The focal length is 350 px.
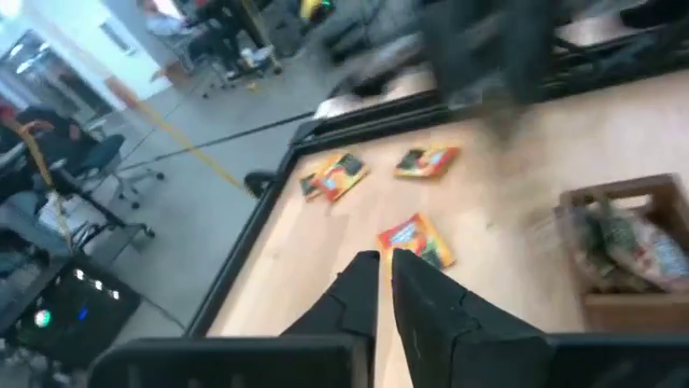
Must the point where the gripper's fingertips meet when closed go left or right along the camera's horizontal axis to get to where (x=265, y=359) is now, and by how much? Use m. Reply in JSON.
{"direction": "left", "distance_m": 0.018}

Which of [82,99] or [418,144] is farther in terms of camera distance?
[82,99]

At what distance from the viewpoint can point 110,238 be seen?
2866mm

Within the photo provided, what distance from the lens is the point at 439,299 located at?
0.231 ft

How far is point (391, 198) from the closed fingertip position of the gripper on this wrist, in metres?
0.34

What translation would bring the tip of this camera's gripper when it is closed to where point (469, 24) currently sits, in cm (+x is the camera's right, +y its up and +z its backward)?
(4.9, 10.3, -5.8)

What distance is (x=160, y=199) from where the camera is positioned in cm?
316.9

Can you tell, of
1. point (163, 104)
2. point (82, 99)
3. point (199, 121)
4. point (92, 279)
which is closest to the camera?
point (92, 279)

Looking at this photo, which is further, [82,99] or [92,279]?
[82,99]

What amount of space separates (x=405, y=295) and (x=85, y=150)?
4.01 meters

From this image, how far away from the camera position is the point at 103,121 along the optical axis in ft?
17.02

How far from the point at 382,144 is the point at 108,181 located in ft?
13.48

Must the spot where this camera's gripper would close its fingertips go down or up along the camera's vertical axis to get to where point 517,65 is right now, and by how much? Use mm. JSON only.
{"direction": "up", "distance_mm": 77}

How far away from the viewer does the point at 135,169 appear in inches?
162.18

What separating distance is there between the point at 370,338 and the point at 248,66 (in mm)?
4709

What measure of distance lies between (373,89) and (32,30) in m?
6.48

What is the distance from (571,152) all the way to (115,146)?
147.26 inches

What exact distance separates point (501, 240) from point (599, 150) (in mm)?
139

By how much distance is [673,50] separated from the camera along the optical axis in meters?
0.36

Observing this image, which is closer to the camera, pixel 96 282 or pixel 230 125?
pixel 96 282

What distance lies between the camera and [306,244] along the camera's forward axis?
464mm

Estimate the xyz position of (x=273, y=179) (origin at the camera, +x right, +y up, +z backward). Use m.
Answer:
(-0.122, 0.030, -0.581)

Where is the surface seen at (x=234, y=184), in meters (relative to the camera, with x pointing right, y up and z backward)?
(-0.861, 0.096, -2.652)

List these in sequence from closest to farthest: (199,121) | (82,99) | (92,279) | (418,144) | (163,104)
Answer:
(418,144) < (92,279) < (199,121) < (82,99) < (163,104)

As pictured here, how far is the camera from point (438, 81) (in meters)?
0.18

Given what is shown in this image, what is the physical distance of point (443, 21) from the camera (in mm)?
167

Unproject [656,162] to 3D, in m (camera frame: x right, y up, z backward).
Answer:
(0.278, 0.032, -0.310)
